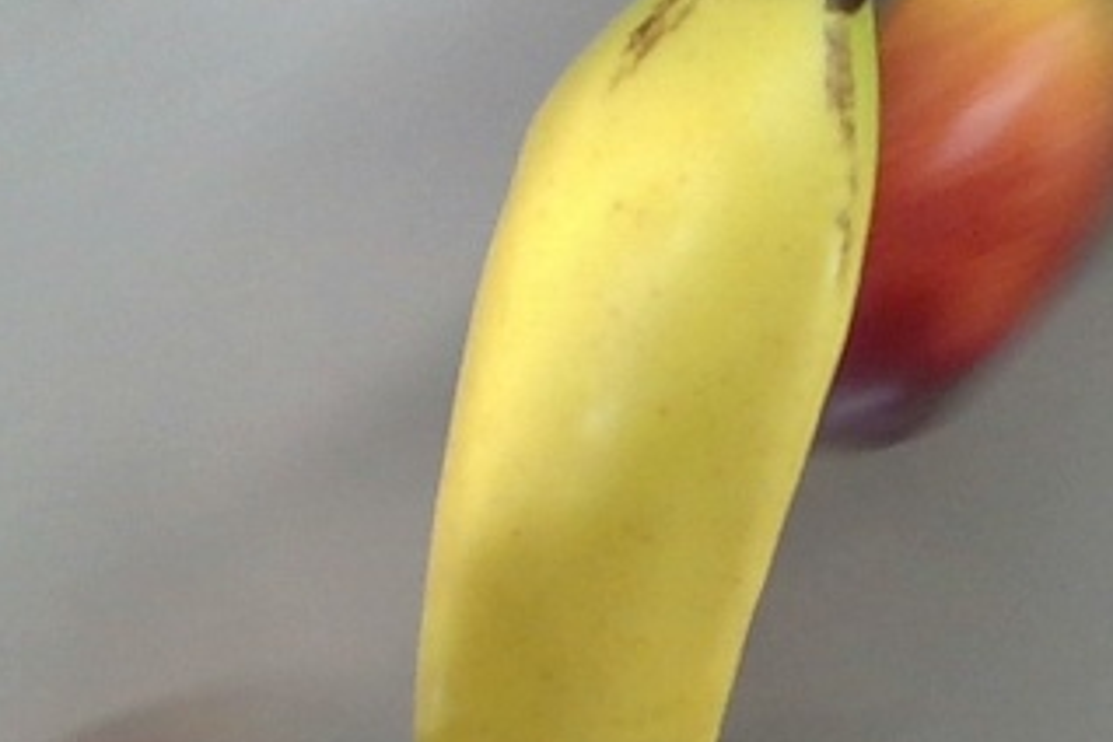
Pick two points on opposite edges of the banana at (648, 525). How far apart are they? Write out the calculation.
Real size ≈ 3.4 cm
Opposite edges: (442, 481), (771, 552)
Size in the image = √((771 − 442)² + (552 − 481)²) = 337 px
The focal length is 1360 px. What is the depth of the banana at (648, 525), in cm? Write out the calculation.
Distance = focal length × real size ÷ size in the image = 1360 × 3.4 ÷ 337 = 13.7 cm
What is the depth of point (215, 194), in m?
0.33
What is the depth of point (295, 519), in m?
0.36
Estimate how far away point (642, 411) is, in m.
0.13
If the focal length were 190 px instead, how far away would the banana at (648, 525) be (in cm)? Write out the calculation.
Distance = focal length × real size ÷ size in the image = 190 × 3.4 ÷ 337 = 1.9 cm
